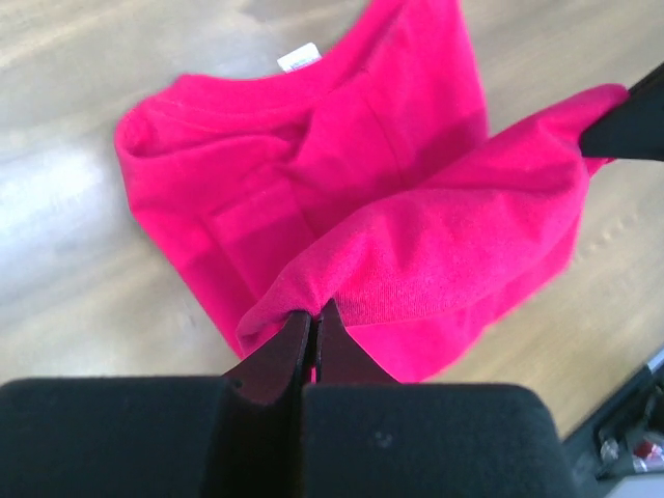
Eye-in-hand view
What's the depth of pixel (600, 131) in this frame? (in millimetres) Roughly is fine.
about 180 millimeters
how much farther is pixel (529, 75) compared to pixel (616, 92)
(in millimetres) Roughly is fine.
about 128 millimeters
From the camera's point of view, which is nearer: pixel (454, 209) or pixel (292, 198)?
pixel (454, 209)
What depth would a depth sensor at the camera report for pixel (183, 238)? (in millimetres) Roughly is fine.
about 218 millimeters
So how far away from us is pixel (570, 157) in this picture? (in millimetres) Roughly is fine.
about 181 millimeters
